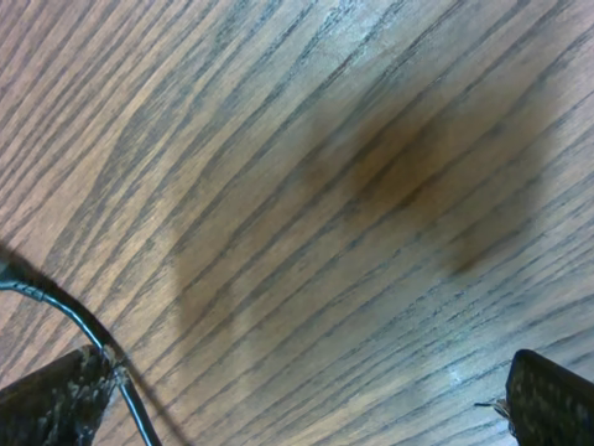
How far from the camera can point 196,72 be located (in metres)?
0.121

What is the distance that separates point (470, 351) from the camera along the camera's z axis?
0.411ft

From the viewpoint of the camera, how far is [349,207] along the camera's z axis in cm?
12.1

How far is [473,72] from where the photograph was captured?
10.4 centimetres

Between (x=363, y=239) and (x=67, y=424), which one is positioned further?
(x=363, y=239)

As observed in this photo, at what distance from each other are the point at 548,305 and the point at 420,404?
53mm

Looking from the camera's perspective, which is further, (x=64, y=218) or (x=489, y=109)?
(x=64, y=218)

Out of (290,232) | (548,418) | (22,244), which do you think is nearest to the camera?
(548,418)

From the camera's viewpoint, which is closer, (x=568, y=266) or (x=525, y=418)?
(x=525, y=418)

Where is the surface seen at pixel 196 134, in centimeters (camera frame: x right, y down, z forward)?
(-3.1, -2.7, 12.6)

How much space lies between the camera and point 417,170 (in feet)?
0.375

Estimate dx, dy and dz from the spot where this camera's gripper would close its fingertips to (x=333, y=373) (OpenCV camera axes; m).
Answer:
(0.009, 0.018, 0.044)

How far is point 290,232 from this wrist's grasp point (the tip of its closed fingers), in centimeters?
4.6

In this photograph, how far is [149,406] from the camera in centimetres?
16.0

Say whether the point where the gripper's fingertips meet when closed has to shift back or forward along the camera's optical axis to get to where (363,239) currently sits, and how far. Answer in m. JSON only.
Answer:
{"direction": "forward", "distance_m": 0.028}

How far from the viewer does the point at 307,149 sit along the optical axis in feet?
0.392

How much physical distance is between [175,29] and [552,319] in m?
0.142

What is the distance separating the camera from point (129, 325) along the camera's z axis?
151 millimetres

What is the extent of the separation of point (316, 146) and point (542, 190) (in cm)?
6.5

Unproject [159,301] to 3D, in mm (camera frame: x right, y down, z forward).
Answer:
(-49, 28, 146)

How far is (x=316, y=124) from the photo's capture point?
0.384 ft

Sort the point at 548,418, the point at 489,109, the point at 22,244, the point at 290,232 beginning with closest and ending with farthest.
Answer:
the point at 548,418, the point at 489,109, the point at 290,232, the point at 22,244

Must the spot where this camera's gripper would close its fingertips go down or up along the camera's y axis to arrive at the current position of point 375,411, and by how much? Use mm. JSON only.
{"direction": "down", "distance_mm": 32}

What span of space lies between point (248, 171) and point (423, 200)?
54mm

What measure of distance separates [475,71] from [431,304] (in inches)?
2.71

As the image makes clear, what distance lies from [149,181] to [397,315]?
0.301 ft

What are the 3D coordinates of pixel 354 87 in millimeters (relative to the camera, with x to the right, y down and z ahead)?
(16, -38, 112)
